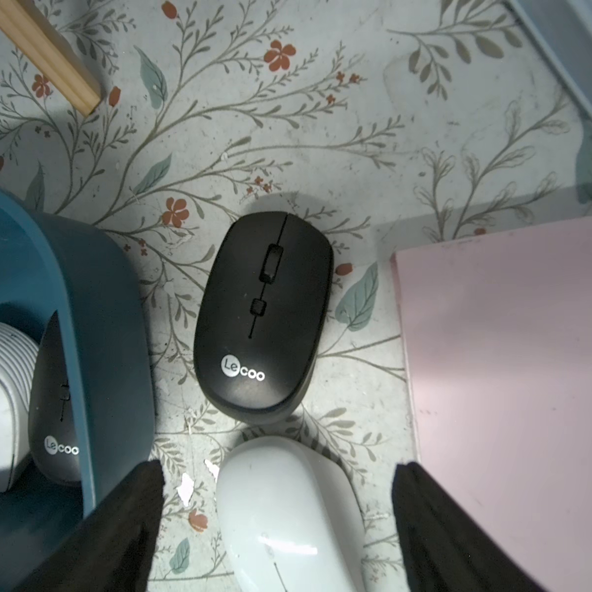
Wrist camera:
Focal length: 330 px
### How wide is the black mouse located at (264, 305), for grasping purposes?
57 millimetres

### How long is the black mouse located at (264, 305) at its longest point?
93 millimetres

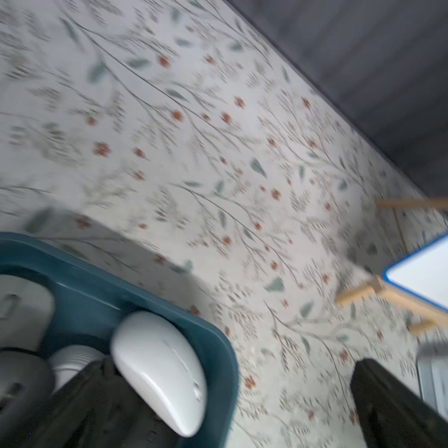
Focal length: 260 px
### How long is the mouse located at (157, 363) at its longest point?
104 millimetres

